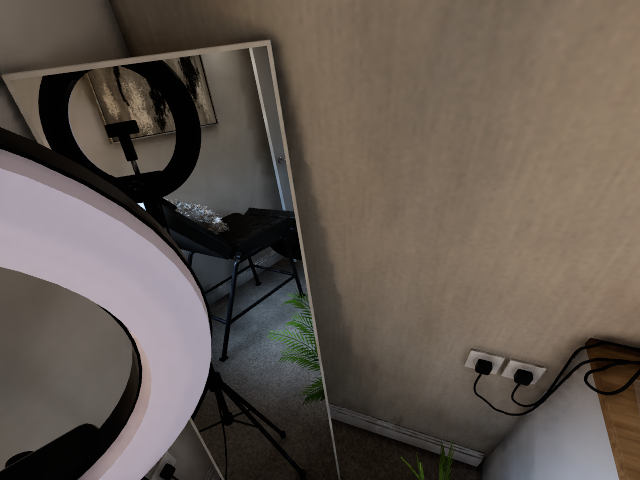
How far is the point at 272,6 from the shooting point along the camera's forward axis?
527 mm

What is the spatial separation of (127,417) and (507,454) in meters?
1.251

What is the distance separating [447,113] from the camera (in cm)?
54.6

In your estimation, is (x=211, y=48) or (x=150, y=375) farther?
(x=211, y=48)

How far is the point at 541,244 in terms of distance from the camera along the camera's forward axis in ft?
2.110

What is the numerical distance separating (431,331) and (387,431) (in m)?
0.734

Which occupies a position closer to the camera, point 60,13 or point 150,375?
point 150,375

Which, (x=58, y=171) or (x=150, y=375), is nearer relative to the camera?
(x=58, y=171)

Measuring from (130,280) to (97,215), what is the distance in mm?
45

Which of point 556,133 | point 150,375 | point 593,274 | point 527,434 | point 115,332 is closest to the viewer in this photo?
point 150,375

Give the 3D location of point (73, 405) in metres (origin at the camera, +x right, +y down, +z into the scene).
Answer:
(-0.494, 0.332, 0.686)

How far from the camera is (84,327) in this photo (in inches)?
26.68

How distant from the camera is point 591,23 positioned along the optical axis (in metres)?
0.423

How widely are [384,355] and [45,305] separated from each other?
86.5 cm

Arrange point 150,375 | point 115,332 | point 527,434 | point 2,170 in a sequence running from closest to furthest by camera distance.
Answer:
point 2,170
point 150,375
point 115,332
point 527,434

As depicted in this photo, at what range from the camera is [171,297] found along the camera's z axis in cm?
23.4

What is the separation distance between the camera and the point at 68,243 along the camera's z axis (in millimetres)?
175

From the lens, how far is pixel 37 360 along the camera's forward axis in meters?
0.600

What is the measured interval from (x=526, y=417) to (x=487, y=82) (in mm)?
990

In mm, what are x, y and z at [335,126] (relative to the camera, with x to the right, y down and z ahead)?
(28, -206, 623)

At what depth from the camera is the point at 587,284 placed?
667 mm

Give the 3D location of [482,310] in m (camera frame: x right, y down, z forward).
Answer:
(0.382, 0.166, 0.805)

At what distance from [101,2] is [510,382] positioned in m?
1.268
